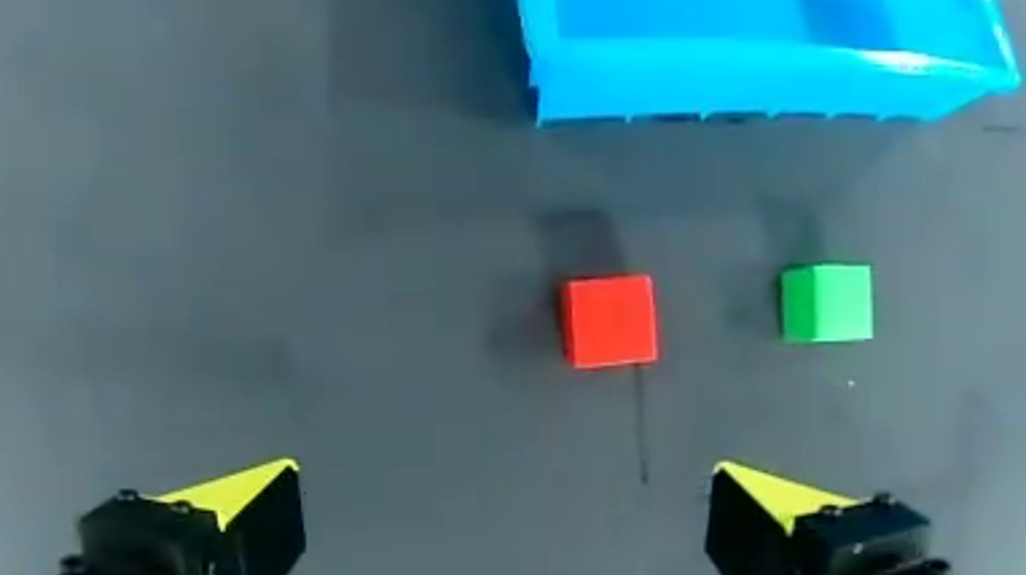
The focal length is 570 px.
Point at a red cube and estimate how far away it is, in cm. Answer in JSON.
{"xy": [605, 313], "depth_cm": 19.3}
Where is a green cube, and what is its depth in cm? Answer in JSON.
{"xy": [828, 299], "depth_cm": 19.2}
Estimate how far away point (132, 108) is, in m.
0.229
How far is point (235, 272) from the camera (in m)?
0.220
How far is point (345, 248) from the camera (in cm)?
22.2
